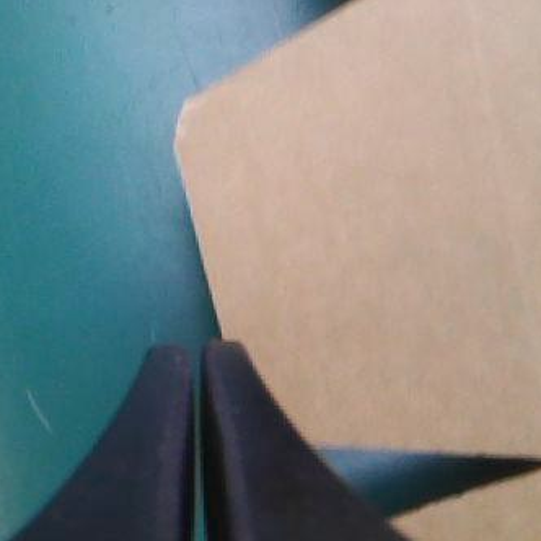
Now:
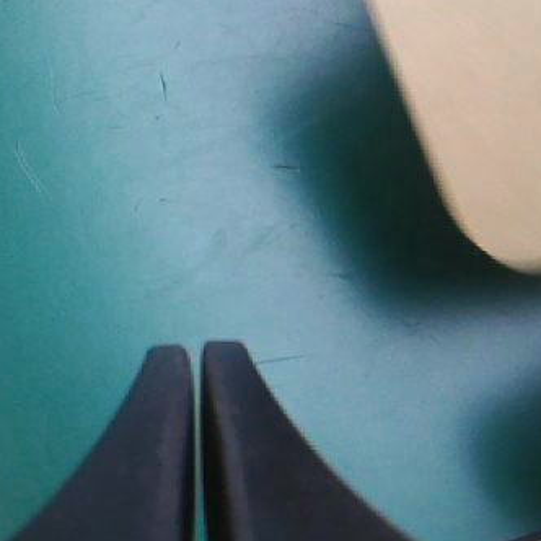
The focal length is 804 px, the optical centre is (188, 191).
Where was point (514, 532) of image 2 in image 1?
out of view
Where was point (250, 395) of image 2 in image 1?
on the gripper
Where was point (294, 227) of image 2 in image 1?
hidden
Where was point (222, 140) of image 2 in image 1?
hidden
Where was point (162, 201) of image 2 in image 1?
hidden
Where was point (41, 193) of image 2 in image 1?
[51, 444]
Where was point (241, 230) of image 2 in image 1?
hidden
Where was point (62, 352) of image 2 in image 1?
out of view
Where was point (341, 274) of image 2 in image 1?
hidden
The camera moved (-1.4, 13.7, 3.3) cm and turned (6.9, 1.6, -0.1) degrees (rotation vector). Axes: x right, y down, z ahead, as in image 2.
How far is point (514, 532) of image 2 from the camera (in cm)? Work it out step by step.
Same point in image 1: out of view, so can't triangulate
Estimated depth: about 24.3 cm
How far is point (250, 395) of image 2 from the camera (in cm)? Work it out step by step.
Same point in image 1: it moves with the camera, so can't triangulate
Estimated depth: about 9.8 cm
